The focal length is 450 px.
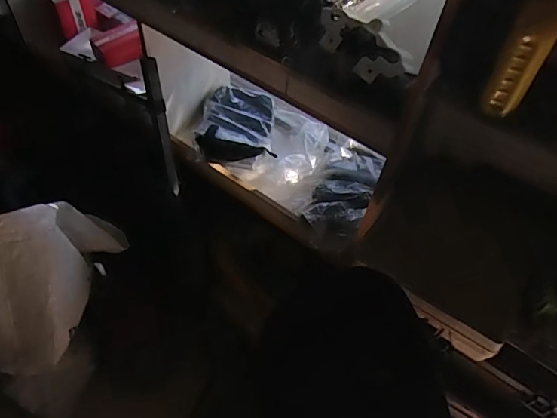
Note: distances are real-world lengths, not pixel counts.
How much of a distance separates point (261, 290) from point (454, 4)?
39.80 inches

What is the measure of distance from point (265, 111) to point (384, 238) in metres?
0.598

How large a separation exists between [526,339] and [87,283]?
964 mm

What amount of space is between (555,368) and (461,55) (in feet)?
1.687

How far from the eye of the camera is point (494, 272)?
0.785 metres

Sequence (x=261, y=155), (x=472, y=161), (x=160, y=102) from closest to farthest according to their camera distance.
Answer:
(x=472, y=161) < (x=160, y=102) < (x=261, y=155)

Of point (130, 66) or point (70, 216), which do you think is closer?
point (70, 216)

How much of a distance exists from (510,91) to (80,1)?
1.392 m

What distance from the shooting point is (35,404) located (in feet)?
4.052

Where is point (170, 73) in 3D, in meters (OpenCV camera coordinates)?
(-0.285, -0.357, 1.188)

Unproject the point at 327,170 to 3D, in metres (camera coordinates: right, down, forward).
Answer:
(0.126, -0.099, 1.175)

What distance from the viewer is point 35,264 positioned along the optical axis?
94.7 centimetres

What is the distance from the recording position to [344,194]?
109.5 centimetres

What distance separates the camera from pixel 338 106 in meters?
0.831

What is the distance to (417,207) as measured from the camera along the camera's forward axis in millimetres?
869

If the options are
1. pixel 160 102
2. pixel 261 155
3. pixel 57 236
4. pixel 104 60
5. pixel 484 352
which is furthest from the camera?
pixel 104 60

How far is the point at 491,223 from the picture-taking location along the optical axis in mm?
795

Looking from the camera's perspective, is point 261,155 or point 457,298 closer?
point 457,298

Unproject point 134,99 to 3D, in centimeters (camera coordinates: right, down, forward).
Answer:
(-38.5, -29.3, 119.9)

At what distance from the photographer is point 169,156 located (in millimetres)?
1204

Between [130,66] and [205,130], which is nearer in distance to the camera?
[205,130]

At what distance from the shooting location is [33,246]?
0.946 meters

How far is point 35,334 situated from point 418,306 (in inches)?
34.25
